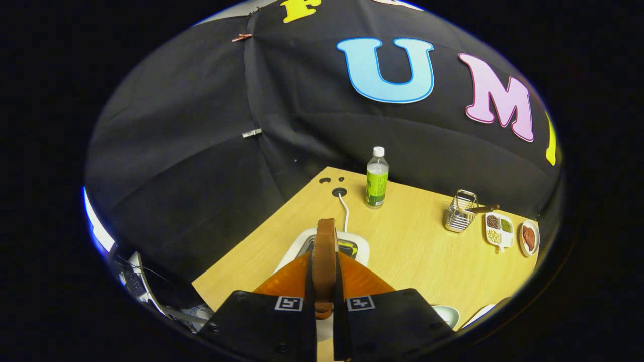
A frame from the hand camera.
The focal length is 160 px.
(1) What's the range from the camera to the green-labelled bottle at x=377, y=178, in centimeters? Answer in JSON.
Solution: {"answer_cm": 44.5}
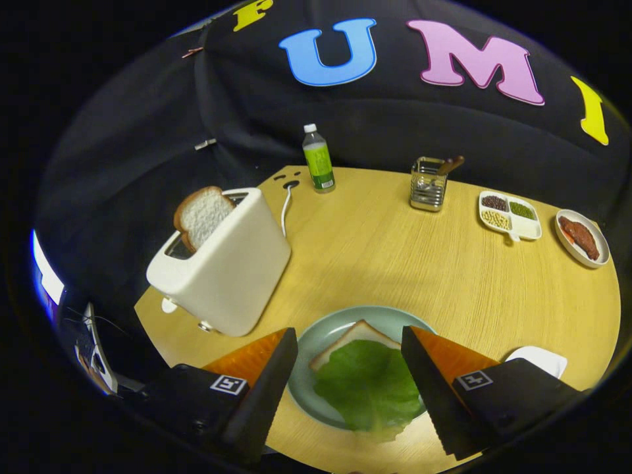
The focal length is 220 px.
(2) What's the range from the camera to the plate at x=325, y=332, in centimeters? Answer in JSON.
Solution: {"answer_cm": 26.0}
